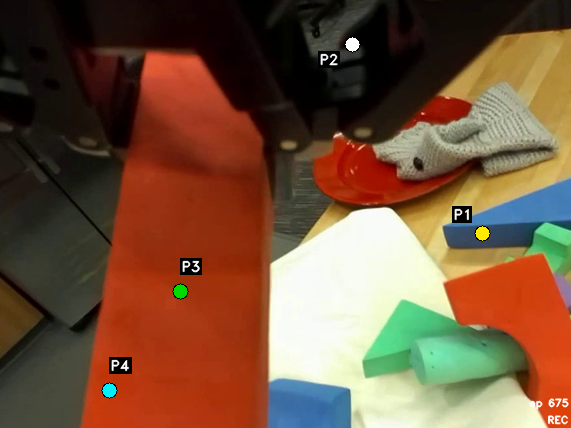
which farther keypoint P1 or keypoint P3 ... keypoint P1
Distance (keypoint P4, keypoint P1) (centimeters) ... 50.3
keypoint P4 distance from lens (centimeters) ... 10.7
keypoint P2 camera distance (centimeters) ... 11.8
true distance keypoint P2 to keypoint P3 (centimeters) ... 7.3
